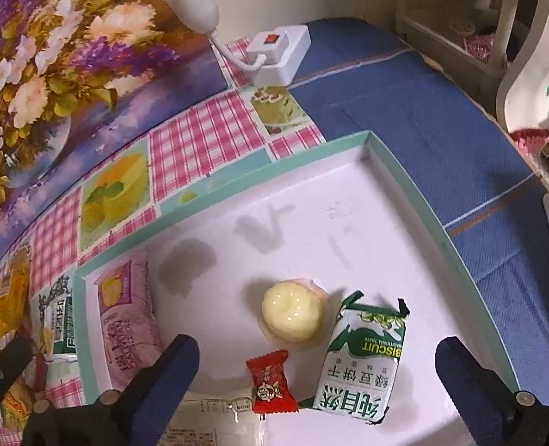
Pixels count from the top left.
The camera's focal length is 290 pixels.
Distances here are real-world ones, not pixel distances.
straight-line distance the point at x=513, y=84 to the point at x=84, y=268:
45.2 centimetres
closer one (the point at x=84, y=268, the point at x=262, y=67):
the point at x=84, y=268
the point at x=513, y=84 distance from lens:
18.6 centimetres
